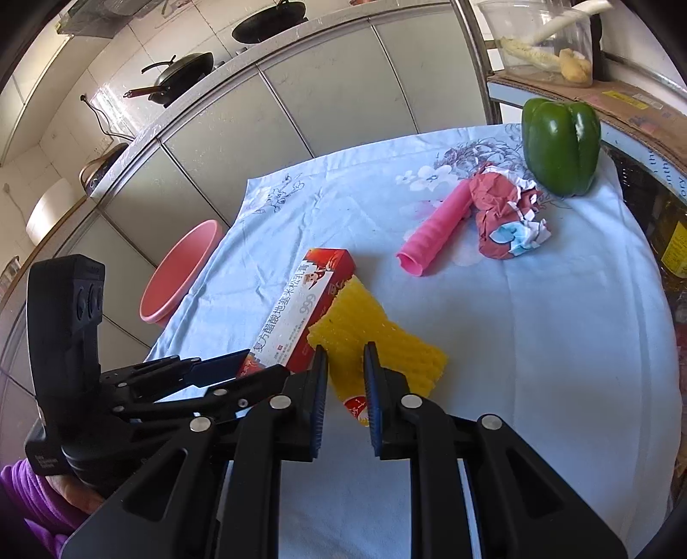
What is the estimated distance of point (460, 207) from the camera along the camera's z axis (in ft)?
0.65

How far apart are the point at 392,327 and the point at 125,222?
3.558ft

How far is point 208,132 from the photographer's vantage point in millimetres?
663

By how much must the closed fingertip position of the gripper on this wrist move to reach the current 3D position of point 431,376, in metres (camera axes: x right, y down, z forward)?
(0.044, 0.011, -0.004)

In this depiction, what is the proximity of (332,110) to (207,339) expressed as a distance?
2.613 feet

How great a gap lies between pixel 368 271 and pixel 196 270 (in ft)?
0.85

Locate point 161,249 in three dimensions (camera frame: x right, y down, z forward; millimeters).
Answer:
(-729, -133, 866)

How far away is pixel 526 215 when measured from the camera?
0.14m

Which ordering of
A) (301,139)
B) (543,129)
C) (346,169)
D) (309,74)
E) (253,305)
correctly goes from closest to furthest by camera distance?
(543,129), (253,305), (346,169), (309,74), (301,139)

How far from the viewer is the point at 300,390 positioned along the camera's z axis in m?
0.09

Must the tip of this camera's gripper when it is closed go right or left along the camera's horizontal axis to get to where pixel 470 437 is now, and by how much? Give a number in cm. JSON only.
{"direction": "right", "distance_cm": 3.8}

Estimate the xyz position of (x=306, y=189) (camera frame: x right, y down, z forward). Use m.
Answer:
(-0.053, -0.130, 0.351)

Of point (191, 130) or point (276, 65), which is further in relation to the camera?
point (191, 130)

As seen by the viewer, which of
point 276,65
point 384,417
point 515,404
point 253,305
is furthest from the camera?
point 276,65

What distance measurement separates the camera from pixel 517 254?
0.524ft

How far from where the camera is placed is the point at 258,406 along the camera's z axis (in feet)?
0.24

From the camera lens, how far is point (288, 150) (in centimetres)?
79.2

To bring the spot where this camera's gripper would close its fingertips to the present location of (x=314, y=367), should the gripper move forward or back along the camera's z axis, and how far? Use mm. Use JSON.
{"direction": "back", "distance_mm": 29}

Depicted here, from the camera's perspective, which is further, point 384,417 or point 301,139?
point 301,139

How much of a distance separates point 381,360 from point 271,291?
165mm

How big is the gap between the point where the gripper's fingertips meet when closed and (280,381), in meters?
0.05

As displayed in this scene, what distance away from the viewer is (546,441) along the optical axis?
0.292ft

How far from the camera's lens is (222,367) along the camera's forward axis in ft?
0.57

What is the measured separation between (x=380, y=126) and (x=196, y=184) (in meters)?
0.67

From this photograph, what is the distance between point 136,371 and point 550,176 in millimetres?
360

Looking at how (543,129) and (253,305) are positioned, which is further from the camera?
(253,305)

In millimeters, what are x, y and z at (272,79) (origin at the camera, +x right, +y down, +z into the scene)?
(-223, -623, 613)
